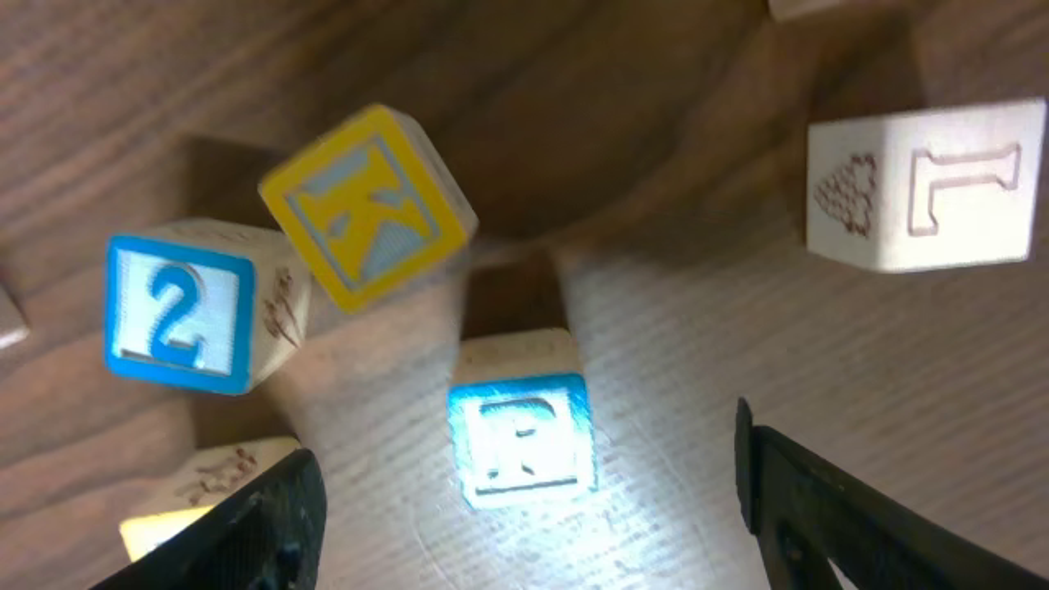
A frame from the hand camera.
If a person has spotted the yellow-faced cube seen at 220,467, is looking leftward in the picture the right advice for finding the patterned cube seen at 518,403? no
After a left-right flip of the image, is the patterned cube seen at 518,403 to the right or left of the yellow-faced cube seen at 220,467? left
